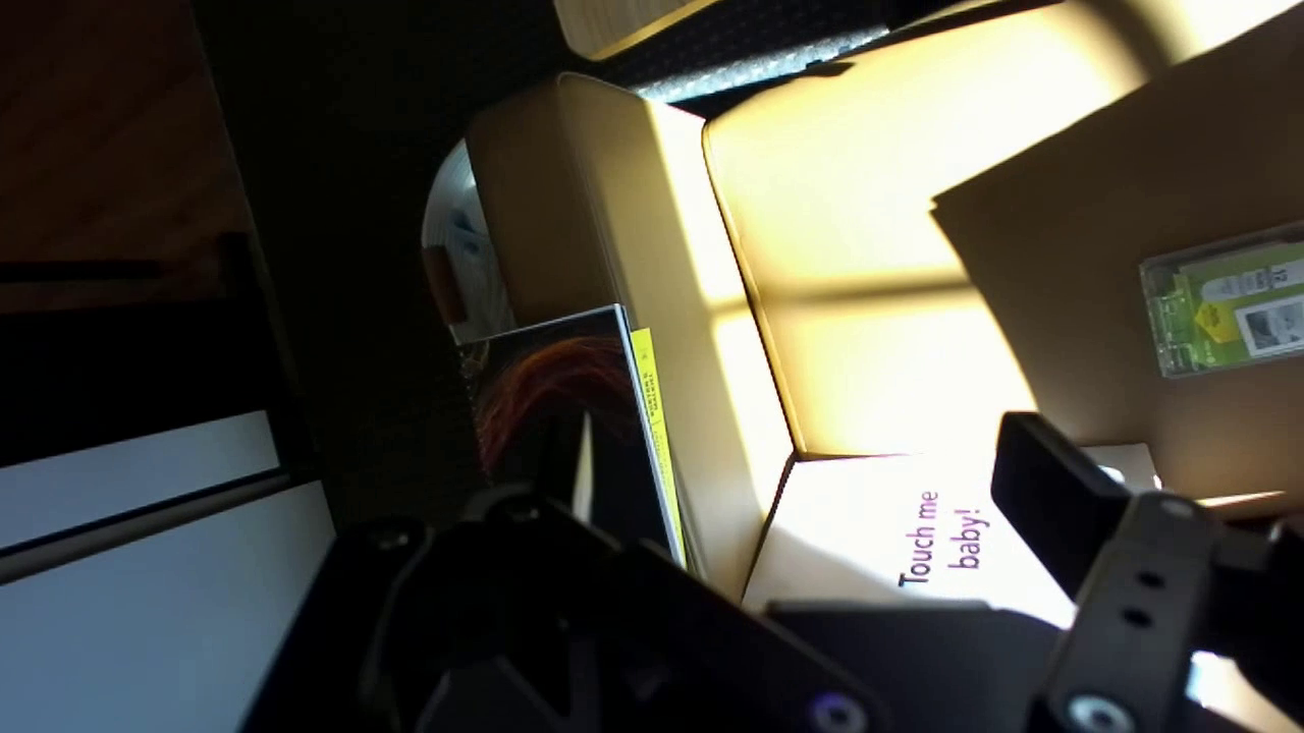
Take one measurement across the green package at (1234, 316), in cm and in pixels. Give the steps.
Actual span ≈ 9.3 cm
Edges: (1219, 242), (1244, 364)
Span in the image = √((1244 − 1219)² + (364 − 242)²) = 125 px
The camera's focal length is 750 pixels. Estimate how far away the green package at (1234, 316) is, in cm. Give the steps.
Distance = focal length × actual span / span in the image = 750 × 9.3 / 125 = 55.8 cm
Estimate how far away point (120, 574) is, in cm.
153.7
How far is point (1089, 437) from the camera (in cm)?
63.1
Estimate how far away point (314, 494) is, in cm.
194.0
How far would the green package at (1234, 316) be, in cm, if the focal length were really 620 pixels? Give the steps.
Distance = focal length × actual span / span in the image = 620 × 9.3 / 125 = 46.1 cm
